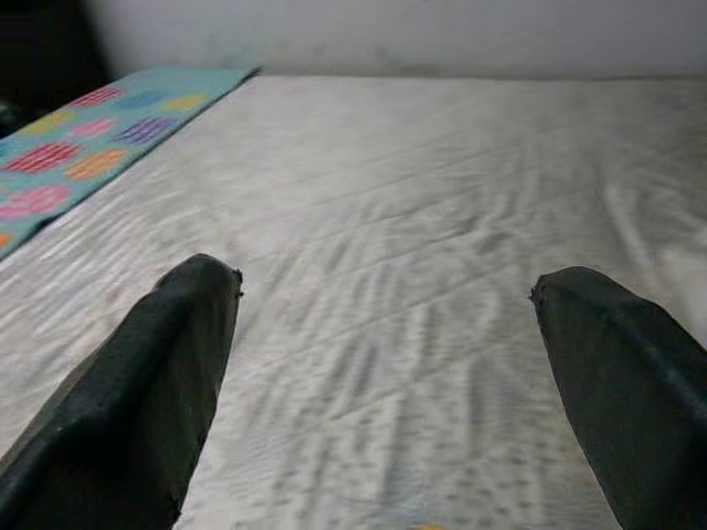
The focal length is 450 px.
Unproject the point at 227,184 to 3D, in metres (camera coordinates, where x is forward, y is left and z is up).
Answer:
(0.849, 0.237, 0.142)

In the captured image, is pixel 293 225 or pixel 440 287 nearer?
pixel 440 287

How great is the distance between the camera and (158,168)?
0.931 meters

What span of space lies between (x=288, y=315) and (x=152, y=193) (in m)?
0.452

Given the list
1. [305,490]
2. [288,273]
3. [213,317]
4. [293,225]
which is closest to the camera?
[213,317]

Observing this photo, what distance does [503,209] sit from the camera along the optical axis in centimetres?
71.3

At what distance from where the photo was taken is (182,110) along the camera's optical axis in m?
1.167

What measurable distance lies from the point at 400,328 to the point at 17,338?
49.1 centimetres

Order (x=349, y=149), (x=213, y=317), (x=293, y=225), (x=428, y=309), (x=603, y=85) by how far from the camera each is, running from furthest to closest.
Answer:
1. (x=603, y=85)
2. (x=349, y=149)
3. (x=293, y=225)
4. (x=428, y=309)
5. (x=213, y=317)

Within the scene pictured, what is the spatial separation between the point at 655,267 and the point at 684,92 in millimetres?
639

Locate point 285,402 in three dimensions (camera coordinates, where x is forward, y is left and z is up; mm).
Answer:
(469, 70, -147)

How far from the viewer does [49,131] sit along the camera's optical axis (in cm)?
113.2

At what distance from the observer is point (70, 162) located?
984 mm

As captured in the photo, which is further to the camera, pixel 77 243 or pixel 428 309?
pixel 77 243

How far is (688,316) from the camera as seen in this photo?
1.609 ft

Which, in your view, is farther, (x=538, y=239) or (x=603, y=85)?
(x=603, y=85)

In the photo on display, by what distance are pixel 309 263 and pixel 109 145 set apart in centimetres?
69.1

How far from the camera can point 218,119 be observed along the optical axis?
1.108 m

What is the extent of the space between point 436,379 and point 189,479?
42.7cm

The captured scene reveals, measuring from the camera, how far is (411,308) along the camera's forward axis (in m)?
0.560

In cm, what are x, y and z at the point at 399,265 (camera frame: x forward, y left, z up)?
(62.6, -6.4, -0.7)

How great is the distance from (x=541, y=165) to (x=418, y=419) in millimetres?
561

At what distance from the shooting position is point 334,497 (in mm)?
392
